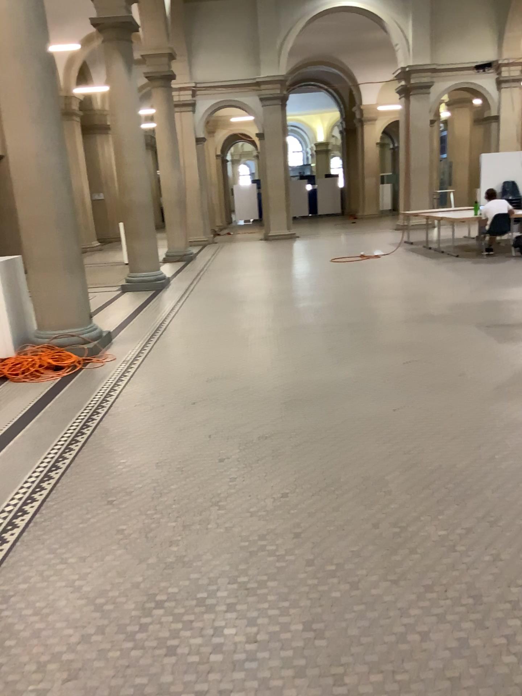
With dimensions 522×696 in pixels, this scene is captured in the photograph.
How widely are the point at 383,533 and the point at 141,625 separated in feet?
3.56

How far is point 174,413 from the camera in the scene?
4.09 metres

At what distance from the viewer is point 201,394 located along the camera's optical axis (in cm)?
443

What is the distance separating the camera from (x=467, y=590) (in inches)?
84.6

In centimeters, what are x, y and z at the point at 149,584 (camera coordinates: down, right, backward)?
(98, -44, -231)

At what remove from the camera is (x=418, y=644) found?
1.92 meters

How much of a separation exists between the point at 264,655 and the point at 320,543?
643 mm

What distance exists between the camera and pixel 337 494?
2.87 meters

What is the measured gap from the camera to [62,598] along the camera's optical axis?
2266mm

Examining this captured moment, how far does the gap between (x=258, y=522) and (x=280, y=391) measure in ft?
5.82

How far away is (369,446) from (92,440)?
69.2 inches

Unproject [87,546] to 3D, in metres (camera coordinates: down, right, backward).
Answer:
(0.93, -0.78, -2.59)

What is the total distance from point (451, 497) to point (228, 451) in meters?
1.30

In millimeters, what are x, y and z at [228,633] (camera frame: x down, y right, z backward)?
(1030, -111, -2023)

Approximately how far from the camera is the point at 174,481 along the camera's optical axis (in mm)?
3121

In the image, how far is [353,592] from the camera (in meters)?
2.18

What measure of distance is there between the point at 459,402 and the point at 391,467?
42.8 inches

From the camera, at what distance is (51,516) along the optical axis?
2859mm
